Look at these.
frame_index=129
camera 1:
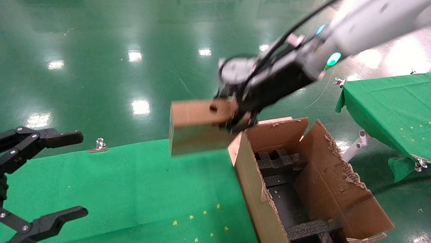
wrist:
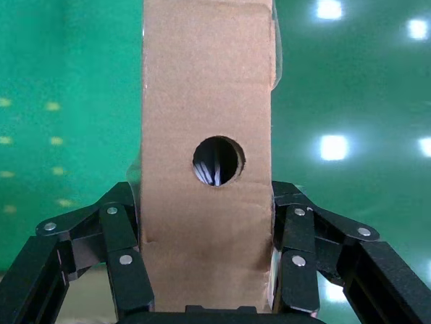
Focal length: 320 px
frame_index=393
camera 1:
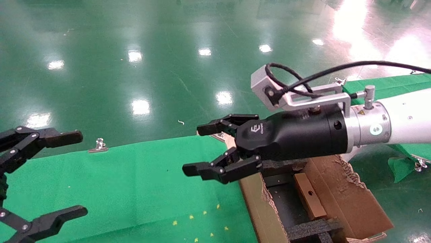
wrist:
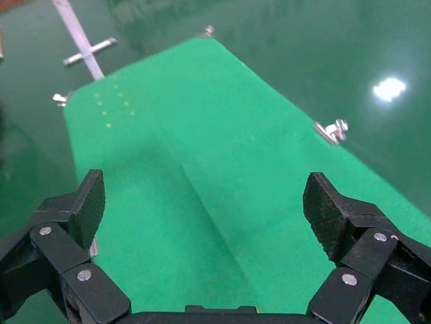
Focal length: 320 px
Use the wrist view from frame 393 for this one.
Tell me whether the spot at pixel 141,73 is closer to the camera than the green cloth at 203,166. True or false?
false
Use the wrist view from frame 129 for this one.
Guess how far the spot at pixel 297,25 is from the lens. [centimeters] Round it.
72
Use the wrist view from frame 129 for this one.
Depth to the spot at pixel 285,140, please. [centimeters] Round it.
69
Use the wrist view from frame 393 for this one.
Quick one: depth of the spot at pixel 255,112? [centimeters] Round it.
90
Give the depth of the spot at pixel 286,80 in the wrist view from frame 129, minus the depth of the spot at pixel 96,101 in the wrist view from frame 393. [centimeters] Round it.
-44
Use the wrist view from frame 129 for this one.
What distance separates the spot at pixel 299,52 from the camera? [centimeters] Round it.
72
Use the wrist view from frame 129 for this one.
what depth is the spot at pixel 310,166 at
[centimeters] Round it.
71
